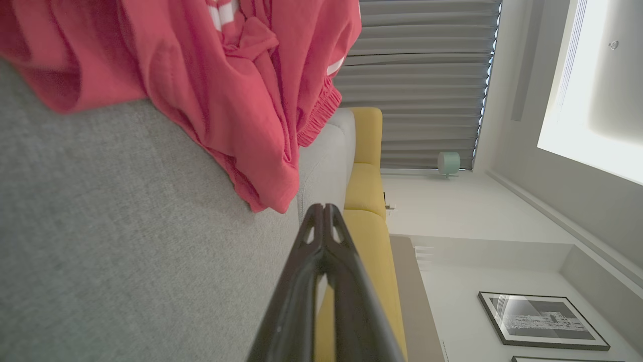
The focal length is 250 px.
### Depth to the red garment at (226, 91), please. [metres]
0.13 m.

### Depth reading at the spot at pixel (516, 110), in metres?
2.97 m.

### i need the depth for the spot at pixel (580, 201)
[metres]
2.05 m.

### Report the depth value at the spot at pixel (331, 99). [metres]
0.22 m.

